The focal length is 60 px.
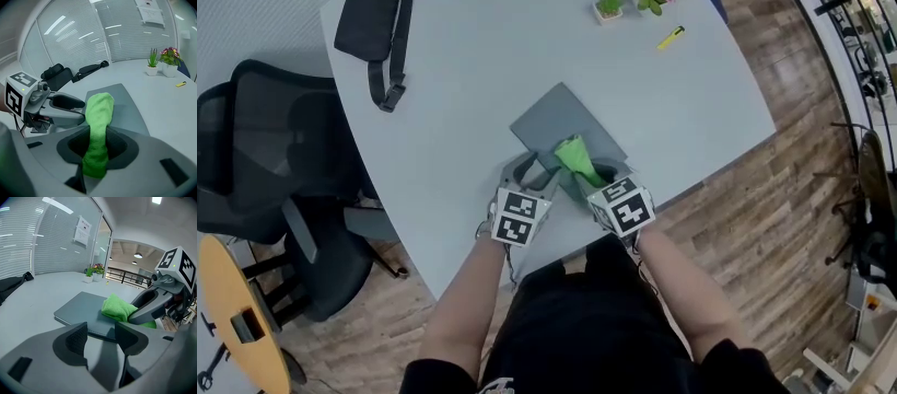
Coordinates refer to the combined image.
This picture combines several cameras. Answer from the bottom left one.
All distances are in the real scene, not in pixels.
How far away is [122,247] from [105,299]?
13.575 ft

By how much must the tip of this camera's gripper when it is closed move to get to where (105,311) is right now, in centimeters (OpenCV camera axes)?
(0.4, -2.0, 0.2)

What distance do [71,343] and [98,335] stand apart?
0.06 metres

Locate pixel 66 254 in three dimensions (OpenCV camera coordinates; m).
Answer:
(-0.458, -0.585, 0.667)

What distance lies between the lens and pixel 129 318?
110mm

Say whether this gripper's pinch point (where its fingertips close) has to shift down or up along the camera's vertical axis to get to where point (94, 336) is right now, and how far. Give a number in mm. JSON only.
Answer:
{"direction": "down", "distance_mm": 26}

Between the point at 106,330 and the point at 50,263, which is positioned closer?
the point at 106,330

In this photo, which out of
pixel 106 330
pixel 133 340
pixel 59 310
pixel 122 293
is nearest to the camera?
pixel 133 340

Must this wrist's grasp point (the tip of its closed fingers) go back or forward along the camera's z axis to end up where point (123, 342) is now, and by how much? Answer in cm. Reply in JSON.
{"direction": "back", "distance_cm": 4.7}

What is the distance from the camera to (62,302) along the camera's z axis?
169 millimetres

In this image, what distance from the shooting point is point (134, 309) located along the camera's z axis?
114 millimetres

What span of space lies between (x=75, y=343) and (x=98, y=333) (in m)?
0.05

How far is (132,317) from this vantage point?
0.343ft

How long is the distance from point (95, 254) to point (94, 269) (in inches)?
48.74

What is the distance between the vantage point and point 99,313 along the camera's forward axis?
14.1 cm

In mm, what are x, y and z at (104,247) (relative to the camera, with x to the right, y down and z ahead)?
(200, -1549, 1561)

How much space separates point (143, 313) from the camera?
89mm

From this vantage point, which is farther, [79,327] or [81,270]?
[81,270]

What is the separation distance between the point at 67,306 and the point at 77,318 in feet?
0.15

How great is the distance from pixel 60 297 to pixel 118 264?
3985 mm

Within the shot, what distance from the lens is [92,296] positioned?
0.708 feet

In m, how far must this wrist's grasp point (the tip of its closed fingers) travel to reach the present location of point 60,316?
0.09

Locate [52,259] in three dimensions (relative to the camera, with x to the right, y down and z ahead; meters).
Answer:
(-0.571, -0.434, 0.533)

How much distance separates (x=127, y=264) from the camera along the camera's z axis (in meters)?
3.11

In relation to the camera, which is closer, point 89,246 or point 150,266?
point 89,246

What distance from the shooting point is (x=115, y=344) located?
87 millimetres

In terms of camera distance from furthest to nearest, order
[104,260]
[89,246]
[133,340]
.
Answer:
[104,260] > [89,246] > [133,340]
